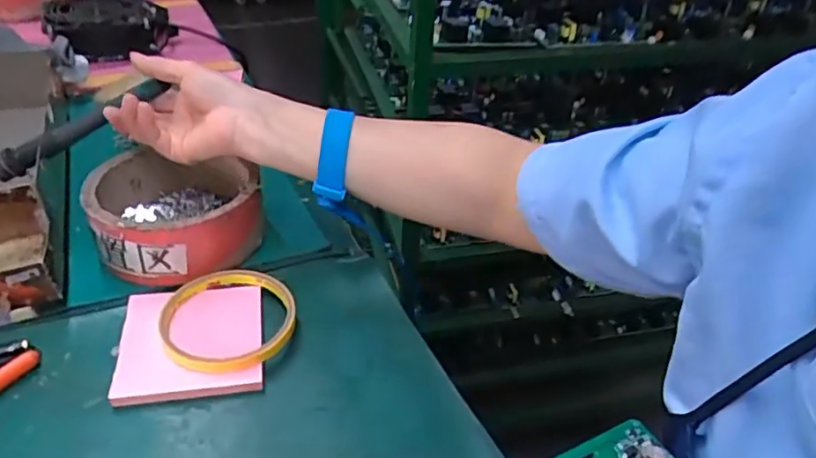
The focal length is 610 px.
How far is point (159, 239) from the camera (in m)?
0.440
